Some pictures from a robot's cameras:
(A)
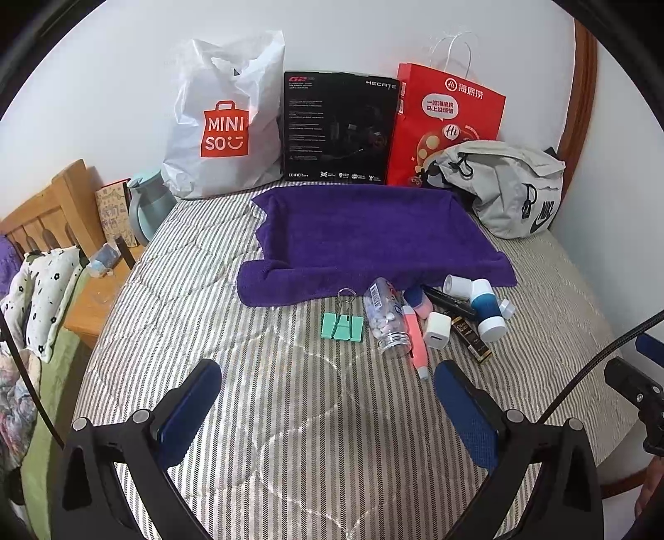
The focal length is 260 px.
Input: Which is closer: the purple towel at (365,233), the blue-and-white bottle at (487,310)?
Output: The blue-and-white bottle, it seems.
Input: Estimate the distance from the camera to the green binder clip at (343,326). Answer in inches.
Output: Approximately 10.3 in.
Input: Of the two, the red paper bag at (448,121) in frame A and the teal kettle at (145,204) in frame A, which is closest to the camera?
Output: That would be the red paper bag.
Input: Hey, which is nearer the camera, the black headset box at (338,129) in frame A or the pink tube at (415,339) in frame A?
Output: That's the pink tube.
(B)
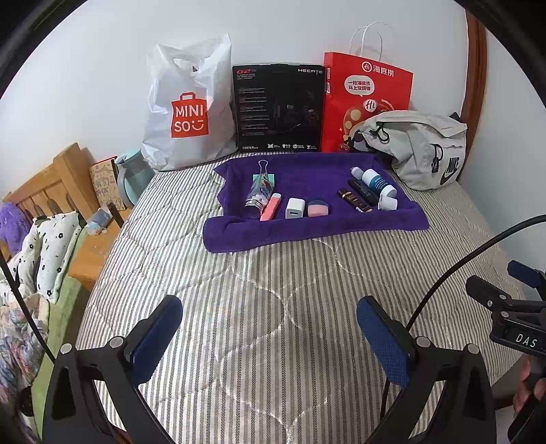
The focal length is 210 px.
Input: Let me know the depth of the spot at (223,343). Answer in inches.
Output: 8.5 in.
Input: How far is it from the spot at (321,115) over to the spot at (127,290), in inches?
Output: Straight line: 21.3 in.
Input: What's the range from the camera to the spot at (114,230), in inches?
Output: About 22.8 in from the camera.
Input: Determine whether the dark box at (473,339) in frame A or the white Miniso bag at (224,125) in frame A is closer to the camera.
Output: The nearer one is the dark box.
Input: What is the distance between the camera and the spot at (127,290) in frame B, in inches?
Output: It's roughly 10.3 in from the lens.
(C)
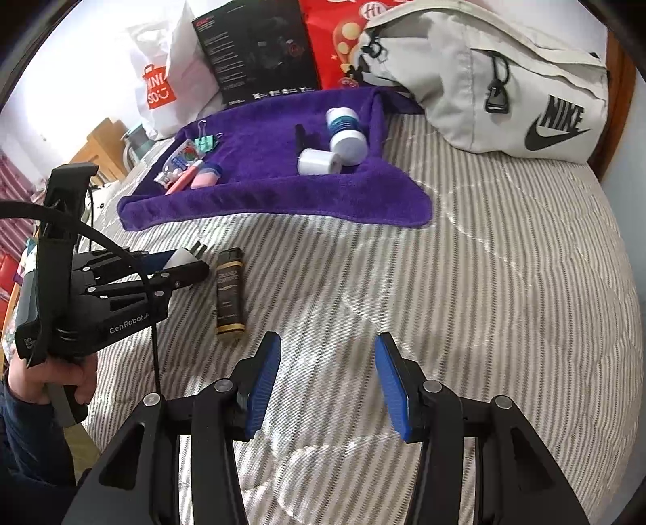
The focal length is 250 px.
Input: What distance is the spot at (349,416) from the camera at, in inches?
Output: Approximately 5.3 in.
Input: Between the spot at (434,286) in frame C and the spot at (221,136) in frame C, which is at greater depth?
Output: That's the spot at (221,136) in frame C.
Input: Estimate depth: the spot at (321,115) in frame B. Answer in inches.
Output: The depth is 17.2 in.
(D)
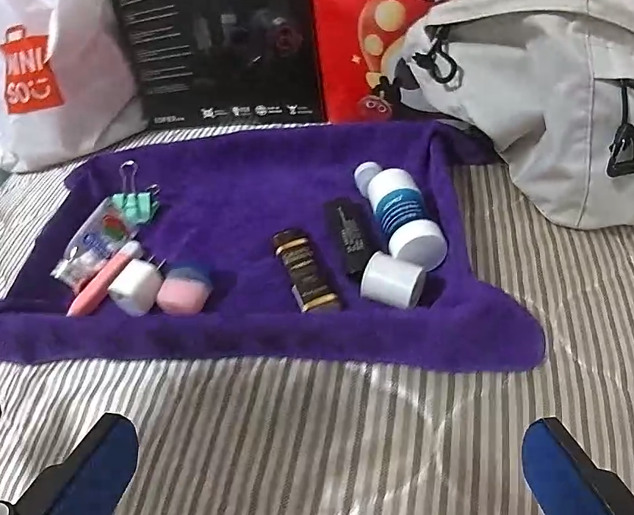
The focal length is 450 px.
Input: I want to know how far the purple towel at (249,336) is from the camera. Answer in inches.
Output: Roughly 9.9 in from the viewpoint.
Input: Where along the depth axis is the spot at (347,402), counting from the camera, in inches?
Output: 9.5 in.
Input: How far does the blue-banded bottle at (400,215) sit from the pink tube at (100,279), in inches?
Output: About 8.8 in apart.
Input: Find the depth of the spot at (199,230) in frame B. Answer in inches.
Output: The spot at (199,230) in frame B sits about 13.5 in away.
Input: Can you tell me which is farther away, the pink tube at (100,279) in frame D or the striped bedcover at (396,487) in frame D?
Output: The pink tube is the farther one.
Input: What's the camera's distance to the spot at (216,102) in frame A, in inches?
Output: It's about 12.3 in away.
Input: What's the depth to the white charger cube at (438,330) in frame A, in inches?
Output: Depth: 9.7 in.
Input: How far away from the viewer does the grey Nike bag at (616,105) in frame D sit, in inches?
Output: That's 9.4 in.
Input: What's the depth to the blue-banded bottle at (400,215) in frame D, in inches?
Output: Roughly 11.3 in.
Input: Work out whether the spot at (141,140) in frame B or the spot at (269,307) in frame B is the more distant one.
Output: I think the spot at (141,140) in frame B.
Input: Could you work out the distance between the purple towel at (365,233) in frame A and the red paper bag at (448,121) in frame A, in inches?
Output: Somewhere around 11.4 in.
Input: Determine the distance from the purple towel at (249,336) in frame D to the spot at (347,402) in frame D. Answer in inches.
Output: 2.6 in or so.
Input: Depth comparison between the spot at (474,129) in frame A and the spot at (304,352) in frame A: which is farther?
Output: Probably the spot at (474,129) in frame A.
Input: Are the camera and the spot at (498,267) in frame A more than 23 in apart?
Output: Nope
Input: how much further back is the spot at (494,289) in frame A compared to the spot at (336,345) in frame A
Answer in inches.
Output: Roughly 2.4 in.
